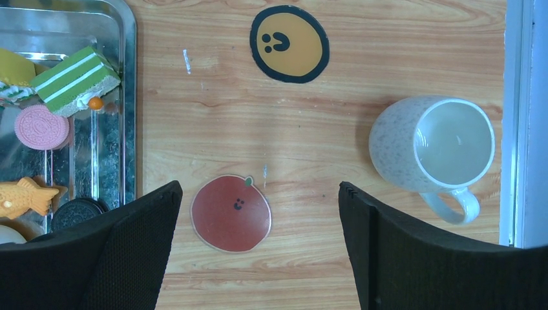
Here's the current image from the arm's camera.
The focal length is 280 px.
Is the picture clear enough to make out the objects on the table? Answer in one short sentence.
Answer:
Yes, the picture is clear enough to make out the objects.
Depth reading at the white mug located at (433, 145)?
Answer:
11.9 inches
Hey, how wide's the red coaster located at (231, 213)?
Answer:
3.1 inches
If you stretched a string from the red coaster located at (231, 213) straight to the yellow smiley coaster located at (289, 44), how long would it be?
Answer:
7.7 inches
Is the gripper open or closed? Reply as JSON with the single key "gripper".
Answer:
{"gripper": "open"}
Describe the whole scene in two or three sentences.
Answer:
A wooden surface is seen from above, with two dark gripper fingers at the bottom of the view. A yellow coaster with a simple face and a reddish coaster lie on the wood, and a whitish mug is on the right. On the left is a metal tray holding several items that look like sweets or toy food, including a green and white layered piece and a pink round one.
